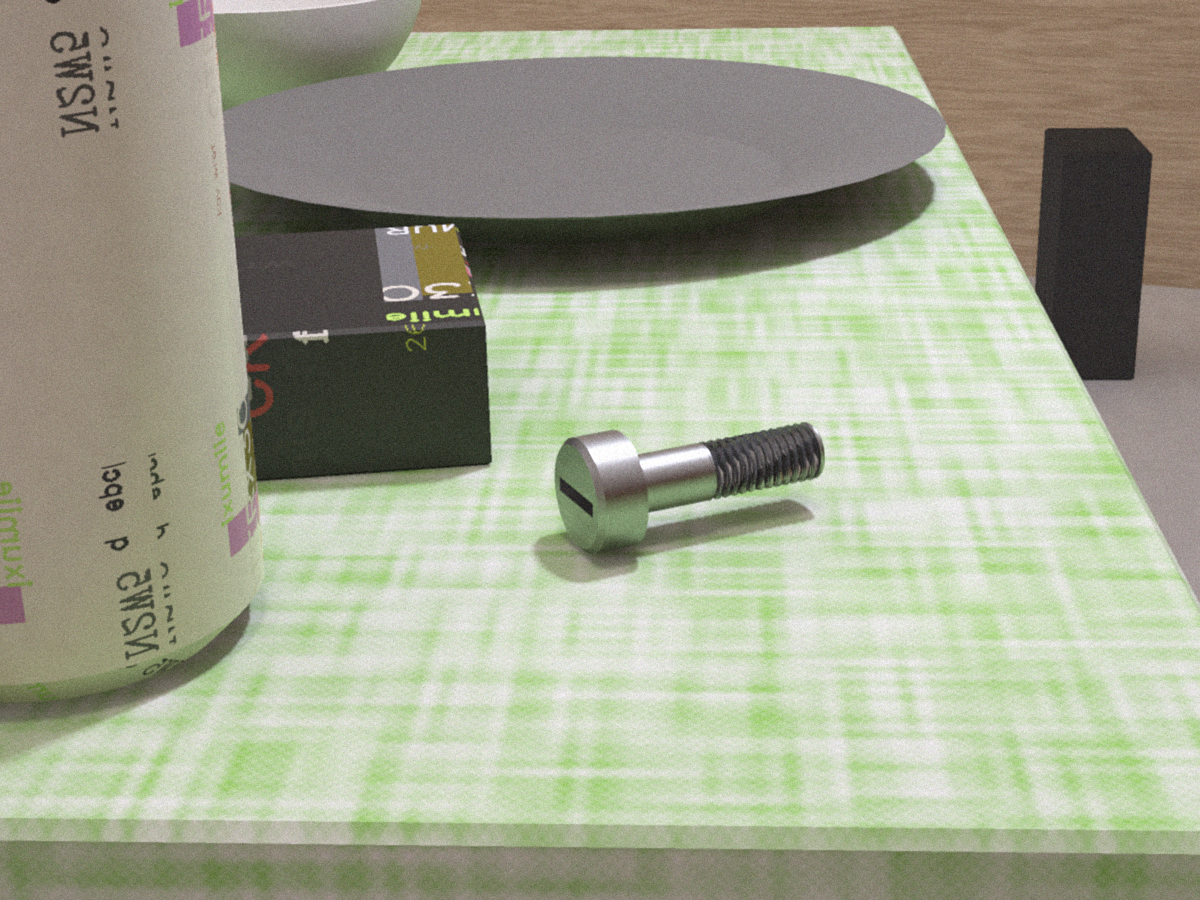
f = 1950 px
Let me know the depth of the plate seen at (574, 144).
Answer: approx. 58 cm
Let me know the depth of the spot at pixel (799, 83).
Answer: approx. 60 cm
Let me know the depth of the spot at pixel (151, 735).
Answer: approx. 26 cm
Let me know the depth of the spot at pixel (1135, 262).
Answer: approx. 273 cm
